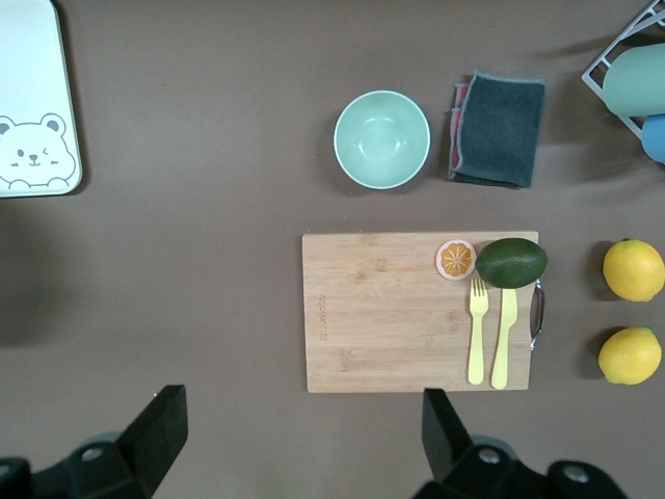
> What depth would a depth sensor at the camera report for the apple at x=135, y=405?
I can't see the apple here.
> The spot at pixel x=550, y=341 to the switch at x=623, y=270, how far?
This photo doesn't show any switch.
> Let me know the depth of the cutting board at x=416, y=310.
577 mm.
